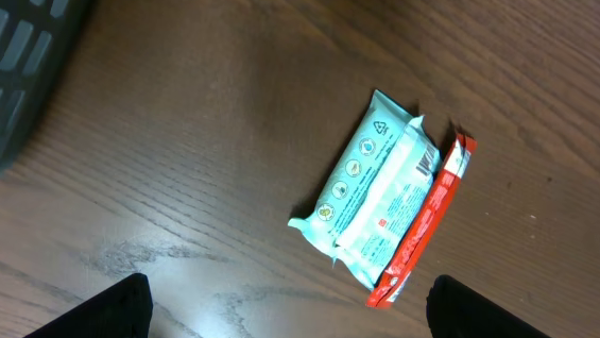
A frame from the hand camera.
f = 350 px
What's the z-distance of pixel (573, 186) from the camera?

I'd say 31.1 centimetres.

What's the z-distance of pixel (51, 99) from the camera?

I'd say 23.7 centimetres.

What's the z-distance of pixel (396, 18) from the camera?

I'd say 27.1 centimetres.

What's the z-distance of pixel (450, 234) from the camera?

I'd say 29.6 centimetres.

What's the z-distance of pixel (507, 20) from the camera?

I'd say 28.6 centimetres.

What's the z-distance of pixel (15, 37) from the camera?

I'd say 16.0 centimetres.

